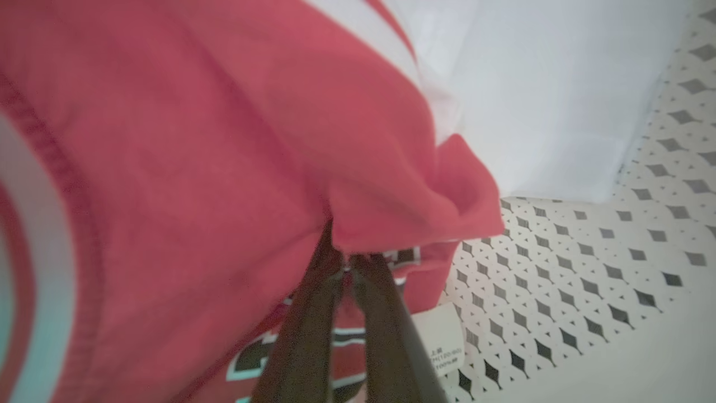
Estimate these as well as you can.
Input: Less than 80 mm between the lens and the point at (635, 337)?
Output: No.
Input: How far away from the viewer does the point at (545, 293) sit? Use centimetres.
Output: 14.2 cm.
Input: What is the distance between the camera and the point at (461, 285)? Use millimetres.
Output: Around 159 mm.
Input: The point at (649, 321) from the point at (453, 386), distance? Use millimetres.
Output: Somewhere around 94 mm.
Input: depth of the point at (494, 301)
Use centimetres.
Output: 14.8 cm.
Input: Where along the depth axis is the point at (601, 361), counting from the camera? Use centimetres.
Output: Depth: 11.5 cm.
